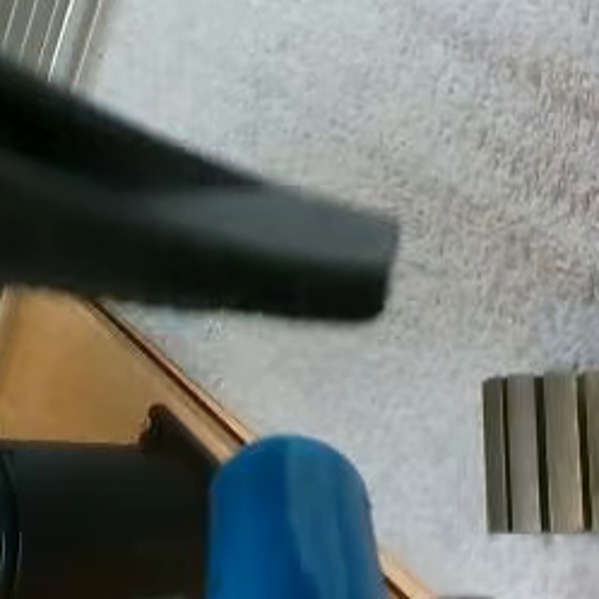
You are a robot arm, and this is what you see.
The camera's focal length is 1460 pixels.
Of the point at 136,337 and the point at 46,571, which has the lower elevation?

point at 136,337

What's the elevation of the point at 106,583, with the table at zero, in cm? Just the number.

5.0

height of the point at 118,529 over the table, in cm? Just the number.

4.6

